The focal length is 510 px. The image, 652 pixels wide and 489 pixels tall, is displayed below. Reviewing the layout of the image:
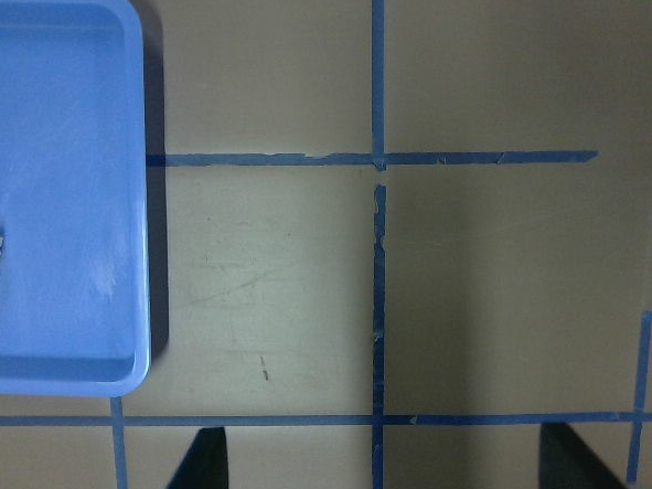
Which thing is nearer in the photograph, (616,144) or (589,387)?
(616,144)

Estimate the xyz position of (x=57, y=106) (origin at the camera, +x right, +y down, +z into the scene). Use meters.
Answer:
(-0.223, -0.115, 0.432)

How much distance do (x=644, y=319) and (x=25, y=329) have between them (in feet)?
1.827

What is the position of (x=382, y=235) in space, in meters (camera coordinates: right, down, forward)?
(0.049, -0.008, 0.444)

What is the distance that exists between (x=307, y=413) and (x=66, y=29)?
0.388m

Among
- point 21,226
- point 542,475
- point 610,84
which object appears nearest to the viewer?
point 542,475

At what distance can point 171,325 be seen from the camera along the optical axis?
46.2cm

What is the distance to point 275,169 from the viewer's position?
43.8 cm

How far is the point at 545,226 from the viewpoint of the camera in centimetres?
43.9

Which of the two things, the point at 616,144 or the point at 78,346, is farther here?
the point at 78,346

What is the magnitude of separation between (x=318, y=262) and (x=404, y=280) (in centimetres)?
7.8

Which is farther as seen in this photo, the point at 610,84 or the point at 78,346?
the point at 78,346

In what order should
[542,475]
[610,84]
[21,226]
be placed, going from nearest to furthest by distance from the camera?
1. [542,475]
2. [610,84]
3. [21,226]

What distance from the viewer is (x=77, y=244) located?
451mm

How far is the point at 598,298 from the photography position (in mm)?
448

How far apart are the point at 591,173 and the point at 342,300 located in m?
0.241

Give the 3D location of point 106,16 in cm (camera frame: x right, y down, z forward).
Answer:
(-17.2, -17.9, 40.6)

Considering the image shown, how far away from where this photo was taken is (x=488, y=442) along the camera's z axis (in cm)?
47.3

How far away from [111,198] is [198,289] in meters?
0.107

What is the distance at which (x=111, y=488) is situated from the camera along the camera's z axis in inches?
19.32

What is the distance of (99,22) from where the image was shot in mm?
416

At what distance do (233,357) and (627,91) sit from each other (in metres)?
0.410

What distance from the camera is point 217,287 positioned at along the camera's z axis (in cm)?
45.6
